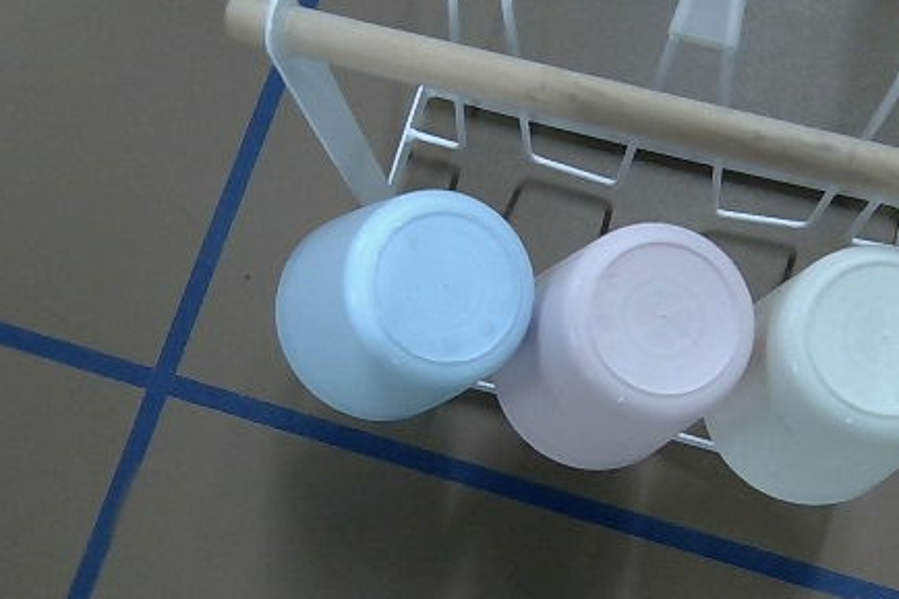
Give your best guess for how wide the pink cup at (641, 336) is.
Around 58 millimeters.
